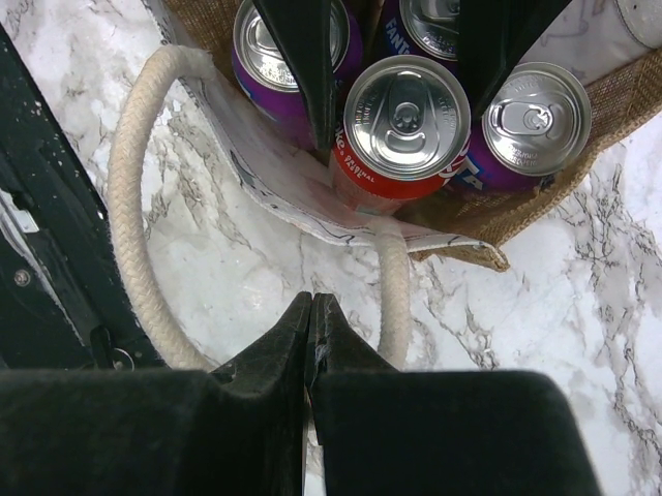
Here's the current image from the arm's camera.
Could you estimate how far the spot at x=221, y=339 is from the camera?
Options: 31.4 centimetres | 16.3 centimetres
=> 31.4 centimetres
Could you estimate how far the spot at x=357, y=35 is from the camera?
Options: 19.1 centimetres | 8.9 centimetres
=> 19.1 centimetres
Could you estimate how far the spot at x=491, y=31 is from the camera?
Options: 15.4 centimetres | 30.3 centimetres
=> 15.4 centimetres
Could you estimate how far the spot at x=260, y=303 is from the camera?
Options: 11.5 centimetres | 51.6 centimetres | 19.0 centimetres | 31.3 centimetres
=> 31.3 centimetres
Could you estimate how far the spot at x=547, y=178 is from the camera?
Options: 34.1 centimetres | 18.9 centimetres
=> 18.9 centimetres
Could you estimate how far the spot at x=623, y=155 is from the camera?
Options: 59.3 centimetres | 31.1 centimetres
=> 31.1 centimetres
